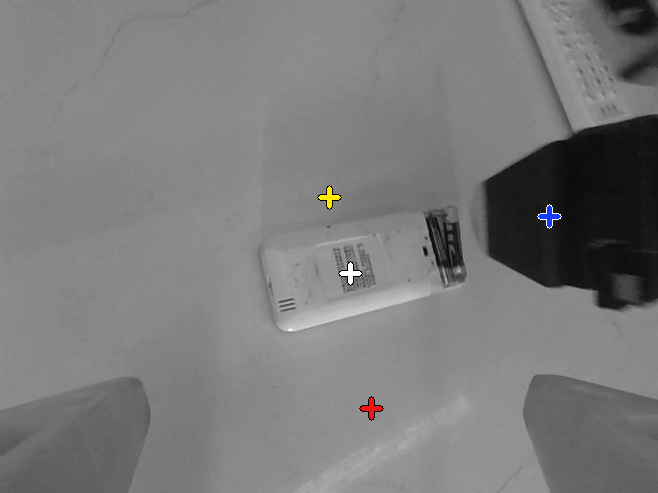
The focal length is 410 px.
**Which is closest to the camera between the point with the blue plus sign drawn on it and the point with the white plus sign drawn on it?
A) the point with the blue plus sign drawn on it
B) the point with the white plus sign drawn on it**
A) the point with the blue plus sign drawn on it

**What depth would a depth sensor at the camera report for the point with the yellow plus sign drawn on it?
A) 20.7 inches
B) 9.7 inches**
B) 9.7 inches

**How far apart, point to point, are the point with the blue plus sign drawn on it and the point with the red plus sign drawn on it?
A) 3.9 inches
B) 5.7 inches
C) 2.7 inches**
B) 5.7 inches

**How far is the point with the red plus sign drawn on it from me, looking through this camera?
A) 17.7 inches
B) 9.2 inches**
B) 9.2 inches

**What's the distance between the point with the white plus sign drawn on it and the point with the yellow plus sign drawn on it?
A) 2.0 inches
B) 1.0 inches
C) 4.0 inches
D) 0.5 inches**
A) 2.0 inches

